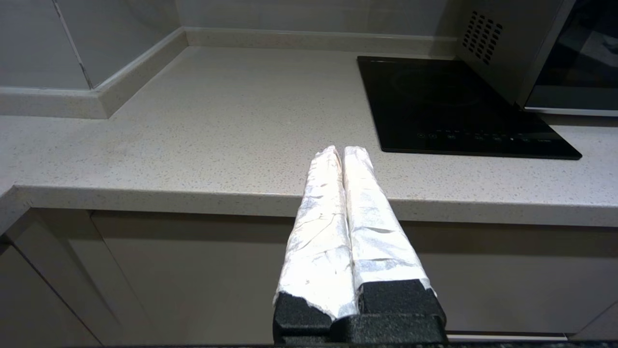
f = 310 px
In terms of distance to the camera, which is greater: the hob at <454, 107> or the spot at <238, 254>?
the hob at <454, 107>
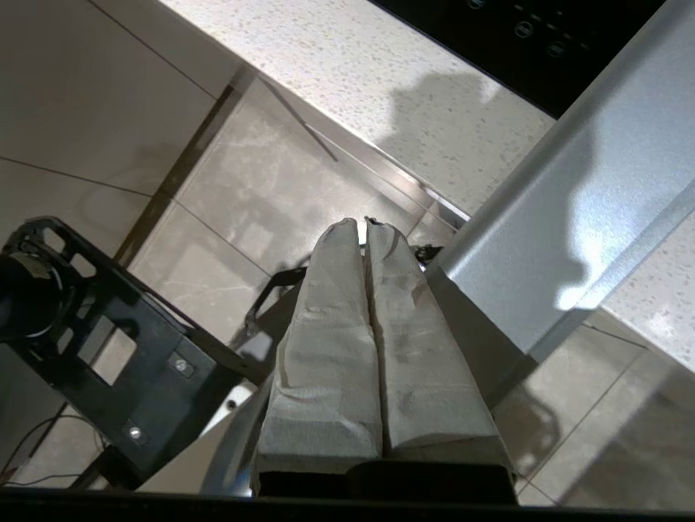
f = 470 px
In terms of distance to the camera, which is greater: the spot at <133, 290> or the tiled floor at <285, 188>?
the tiled floor at <285, 188>
